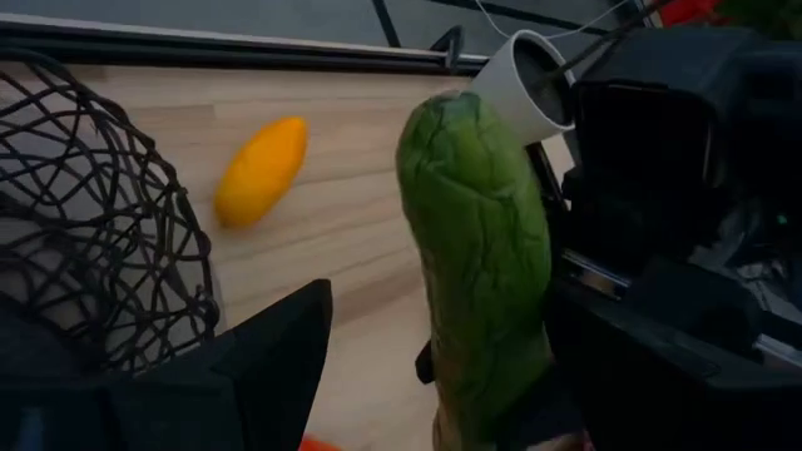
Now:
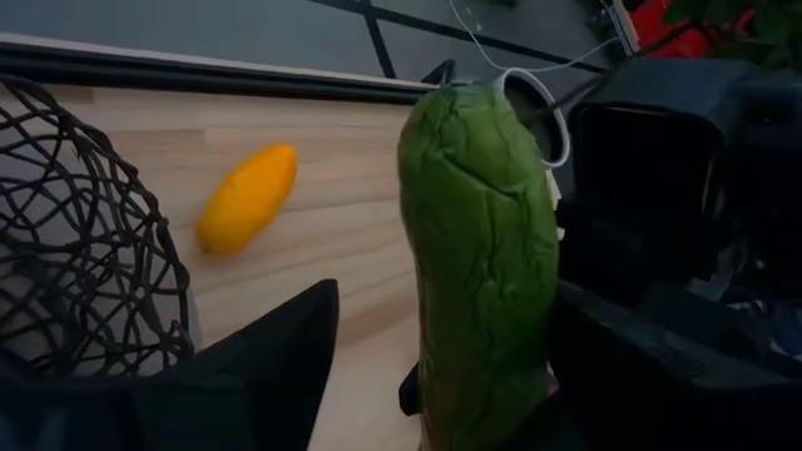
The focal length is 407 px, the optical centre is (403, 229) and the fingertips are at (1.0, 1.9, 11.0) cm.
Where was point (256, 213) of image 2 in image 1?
[269, 186]
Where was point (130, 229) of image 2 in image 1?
[151, 201]
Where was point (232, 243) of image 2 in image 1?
[248, 216]
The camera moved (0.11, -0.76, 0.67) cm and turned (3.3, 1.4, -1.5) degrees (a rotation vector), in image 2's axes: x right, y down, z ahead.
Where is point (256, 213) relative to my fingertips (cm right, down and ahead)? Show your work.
In image 1: (269, 186)
Lens distortion: small
Corrected for the turn = (269, 186) rotated by (-3.3, -1.4, 1.5) degrees = (259, 206)
Disparity in y = 206 - 213 = -7 px, too small to triangulate
Depth ≈ 32.9 cm
Right of the camera = (x - centre x) * depth / focal length = (256 - 403) * 32.9 / 407 = -11.9 cm
Down from the camera = (y - centre y) * depth / focal length = (213 - 229) * 32.9 / 407 = -1.3 cm
Offset = (right, down, depth) - fingertips = (-11.9, -1.3, 32.9) - (1.0, 1.9, 11.0) = (-12.9, -3.2, 21.9) cm
Is that point where the fingertips would close? no
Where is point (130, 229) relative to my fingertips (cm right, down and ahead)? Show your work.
In image 1: (151, 201)
Lens distortion: small
Corrected for the turn = (151, 201) rotated by (-3.3, -1.4, 1.5) degrees = (138, 217)
Disparity in y = 217 - 229 = -12 px
Pixels from centre = 217 - 229 = -12 px
Depth = (focal length * move down - pixels from centre * move ahead) / disparity = (407 * (-0.76) - (-12) * 0.67) / (-12) = (-309.32 - (-8.04)) / (-12) = -301.28 / (-12) = 25.1 cm
Right of the camera ≈ -17.0 cm
Down from the camera ≈ 0.0 cm
Offset = (right, down, depth) - fingertips = (-17.0, 0.0, 25.1) - (1.0, 1.9, 11.0) = (-18.0, -1.9, 14.1) cm
Is that point where the fingertips would close? no
